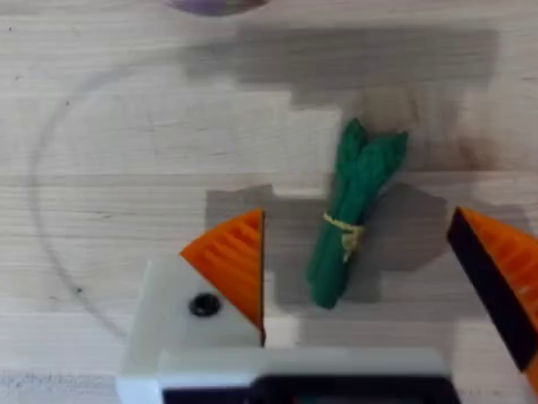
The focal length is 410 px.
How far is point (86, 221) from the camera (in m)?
0.256
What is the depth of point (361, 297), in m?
0.248
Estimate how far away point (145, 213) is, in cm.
25.1
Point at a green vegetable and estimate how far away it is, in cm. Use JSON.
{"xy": [353, 213], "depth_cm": 21.5}
